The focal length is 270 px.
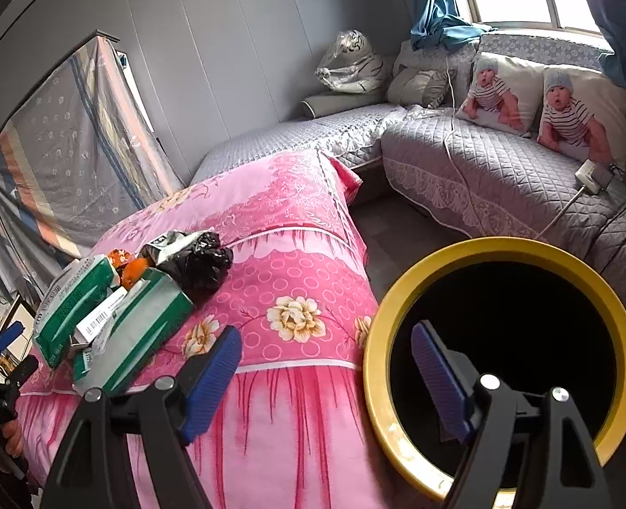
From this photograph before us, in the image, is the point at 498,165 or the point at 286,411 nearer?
the point at 286,411

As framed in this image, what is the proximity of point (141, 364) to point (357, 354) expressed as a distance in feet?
0.67

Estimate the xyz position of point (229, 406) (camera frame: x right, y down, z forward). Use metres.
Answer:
(-0.060, 0.105, 0.162)

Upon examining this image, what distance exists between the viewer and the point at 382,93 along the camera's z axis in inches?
65.71

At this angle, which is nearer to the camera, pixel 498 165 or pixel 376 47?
pixel 498 165

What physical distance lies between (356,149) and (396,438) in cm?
118.7

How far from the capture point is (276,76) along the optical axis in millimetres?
1720

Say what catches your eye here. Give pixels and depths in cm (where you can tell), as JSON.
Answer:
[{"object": "striped sheet", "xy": [61, 142]}, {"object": "white adapter", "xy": [592, 175]}, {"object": "black bag", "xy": [198, 257], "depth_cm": 24.6}, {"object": "yellow bin", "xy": [499, 248], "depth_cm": 24.7}, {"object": "grey quilted corner sofa", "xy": [481, 164], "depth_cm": 62.5}, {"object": "packs", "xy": [142, 331], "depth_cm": 21.2}]

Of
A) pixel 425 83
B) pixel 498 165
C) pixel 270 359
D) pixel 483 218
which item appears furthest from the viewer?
pixel 425 83

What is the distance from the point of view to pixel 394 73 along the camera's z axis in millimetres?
1632

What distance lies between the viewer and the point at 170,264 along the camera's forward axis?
253 mm

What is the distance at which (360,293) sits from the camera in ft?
0.97

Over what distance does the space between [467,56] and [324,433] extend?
1733mm

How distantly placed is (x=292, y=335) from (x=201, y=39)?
217.3cm

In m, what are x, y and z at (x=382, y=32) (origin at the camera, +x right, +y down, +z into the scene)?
(0.544, -1.833, 1.628)

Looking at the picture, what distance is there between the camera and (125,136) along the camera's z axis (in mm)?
1211

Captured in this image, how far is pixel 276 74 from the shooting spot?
1711mm

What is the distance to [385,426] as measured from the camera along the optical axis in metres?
0.16
